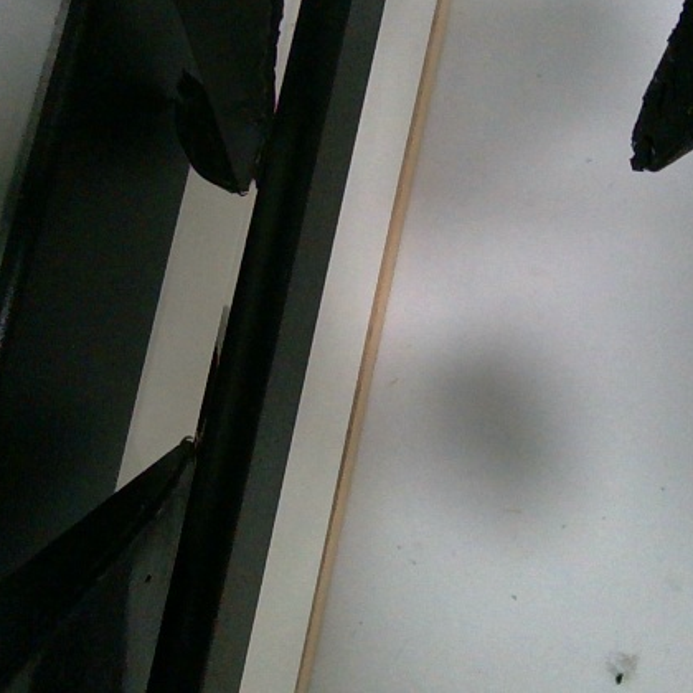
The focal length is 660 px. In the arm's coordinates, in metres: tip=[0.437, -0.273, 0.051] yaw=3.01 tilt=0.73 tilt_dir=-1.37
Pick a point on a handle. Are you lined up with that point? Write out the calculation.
Handle: at (273, 314)
Spot straight below the gripper: (530, 430)
Offset right in the picture ~ -0.021 m
Offset up in the picture ~ 0.017 m
Picture right, in the arm's axes = (cos(yaw), sin(yaw)) = (cos(3.01), sin(3.01)) = (-0.991, 0.131)
Picture up, in the arm's axes = (-sin(yaw), cos(yaw)) = (-0.131, -0.991)
Move = offset right * picture right + offset up * picture up = -0.021 * (-0.991, 0.131) + 0.017 * (-0.131, -0.991) = (0.019, -0.020) m
Target = tip + move = (0.437, -0.273) + (0.019, -0.020) = (0.456, -0.293) m
Length of the move = sqrt(0.019**2 + (-0.020)**2) = 0.028 m
Lined up (within 0.02 m)? 0.028 >= 0.02, so no
